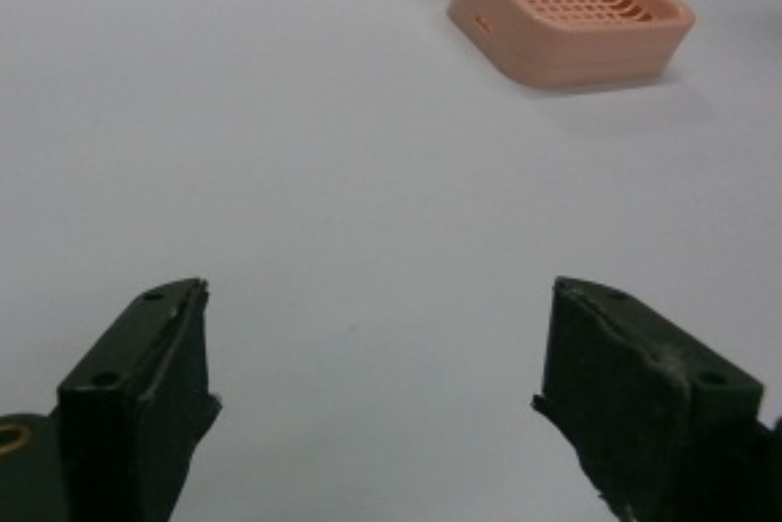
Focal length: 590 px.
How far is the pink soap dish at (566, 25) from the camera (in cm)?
33.5
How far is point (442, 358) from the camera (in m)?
0.21
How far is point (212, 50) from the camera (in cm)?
30.1
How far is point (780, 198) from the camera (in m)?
0.30
